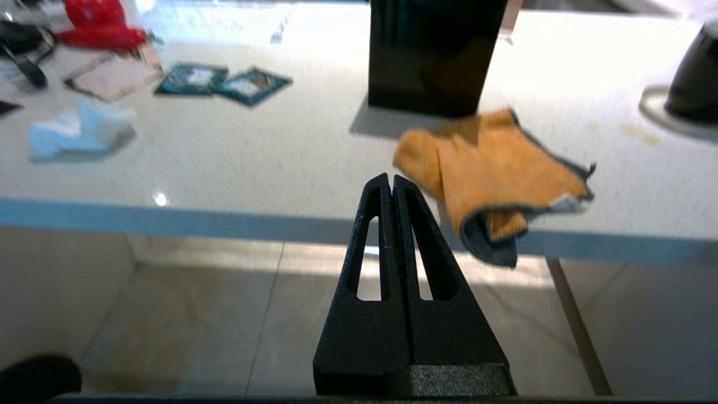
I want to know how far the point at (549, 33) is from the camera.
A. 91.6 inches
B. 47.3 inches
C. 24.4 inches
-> C. 24.4 inches
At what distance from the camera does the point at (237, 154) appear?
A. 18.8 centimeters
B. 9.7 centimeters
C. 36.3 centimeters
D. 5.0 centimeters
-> C. 36.3 centimeters
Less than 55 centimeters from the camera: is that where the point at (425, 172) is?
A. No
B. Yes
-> B. Yes
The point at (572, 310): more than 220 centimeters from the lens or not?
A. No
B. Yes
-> A. No
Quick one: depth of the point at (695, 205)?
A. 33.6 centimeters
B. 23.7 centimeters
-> A. 33.6 centimeters
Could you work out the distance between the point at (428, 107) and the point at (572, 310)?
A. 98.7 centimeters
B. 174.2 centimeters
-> A. 98.7 centimeters
